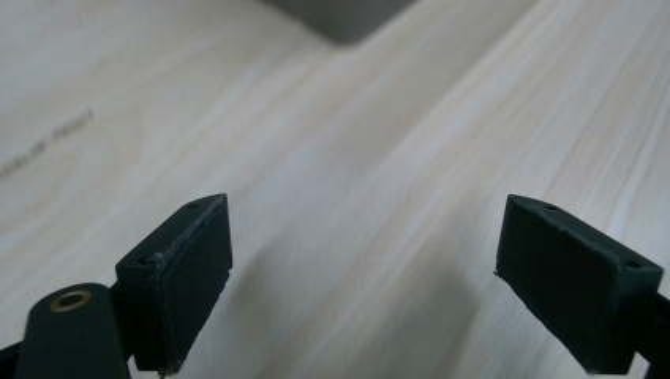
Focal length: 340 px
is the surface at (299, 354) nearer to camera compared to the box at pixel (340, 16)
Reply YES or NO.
YES.
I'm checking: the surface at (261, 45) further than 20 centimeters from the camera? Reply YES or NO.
NO.
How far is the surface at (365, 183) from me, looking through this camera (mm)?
129 millimeters.
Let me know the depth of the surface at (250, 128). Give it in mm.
139 millimeters.
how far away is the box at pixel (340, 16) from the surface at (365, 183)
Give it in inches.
3.6 inches.
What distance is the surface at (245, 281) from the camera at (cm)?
11.3 centimeters.
